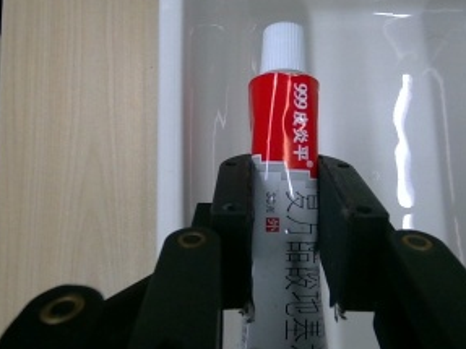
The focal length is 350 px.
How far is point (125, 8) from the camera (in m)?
0.248
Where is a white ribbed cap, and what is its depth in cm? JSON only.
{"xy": [283, 34], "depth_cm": 12.2}
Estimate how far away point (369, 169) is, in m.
0.217
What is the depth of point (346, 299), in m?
0.078
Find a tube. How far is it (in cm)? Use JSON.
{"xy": [284, 323], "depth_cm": 8.7}
